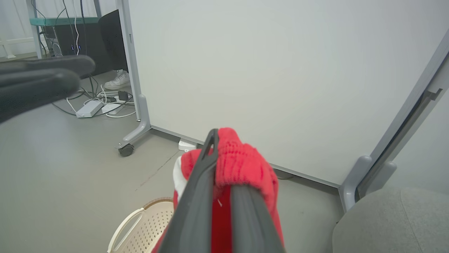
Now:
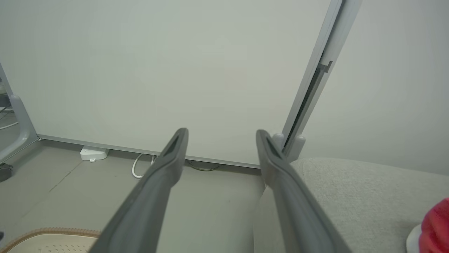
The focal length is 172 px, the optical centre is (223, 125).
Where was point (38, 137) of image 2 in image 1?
[150, 127]
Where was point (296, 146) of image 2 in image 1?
[385, 172]
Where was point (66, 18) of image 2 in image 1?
[193, 42]
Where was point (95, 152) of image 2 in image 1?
[189, 145]
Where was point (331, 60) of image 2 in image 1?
[441, 88]
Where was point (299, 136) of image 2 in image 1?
[389, 162]
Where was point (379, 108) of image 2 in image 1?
out of view
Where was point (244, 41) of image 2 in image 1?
[344, 64]
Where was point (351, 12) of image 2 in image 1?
out of view
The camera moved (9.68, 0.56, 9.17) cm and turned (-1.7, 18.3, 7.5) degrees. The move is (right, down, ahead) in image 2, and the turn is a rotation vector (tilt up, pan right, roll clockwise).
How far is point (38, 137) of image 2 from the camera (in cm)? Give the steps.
Match in image 1: (150, 127)
Lens distortion: too large to triangulate
Depth by eye ~ 65.5 cm
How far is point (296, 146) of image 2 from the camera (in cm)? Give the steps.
Match in image 1: (385, 172)
Lens distortion: too large to triangulate
Depth by eye ~ 63.4 cm
